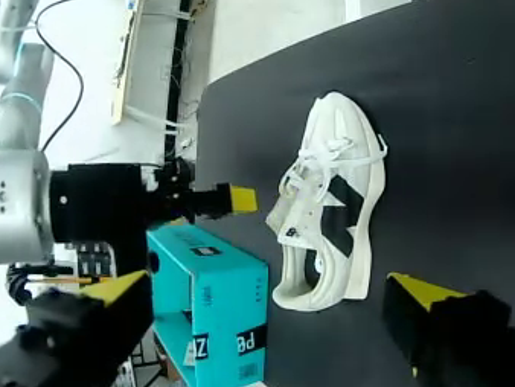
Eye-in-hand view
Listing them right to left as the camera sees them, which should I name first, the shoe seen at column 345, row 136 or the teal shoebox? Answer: the shoe
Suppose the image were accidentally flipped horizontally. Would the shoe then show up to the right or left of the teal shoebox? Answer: left
